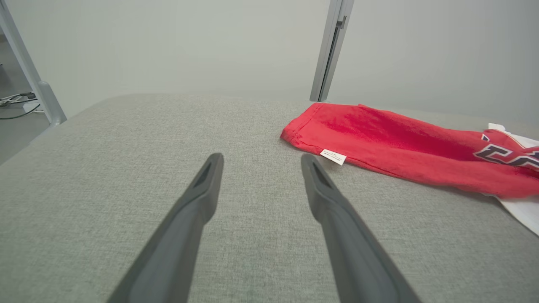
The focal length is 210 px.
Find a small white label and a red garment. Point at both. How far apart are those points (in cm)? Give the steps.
Small white label: at (335, 157), depth: about 23.5 cm
Red garment: at (427, 154), depth: about 23.8 cm
Gap in the image plane: about 11.0 cm
Depth gap = 23.8 - 23.5 = 0.3 cm
Straight-line distance = sqrt(gap in the image plane^2 + depth gap^2) = sqrt(11.0^2 + 0.3^2) = 11.0 cm
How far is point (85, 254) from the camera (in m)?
0.15
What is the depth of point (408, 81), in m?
0.69
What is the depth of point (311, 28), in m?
0.60
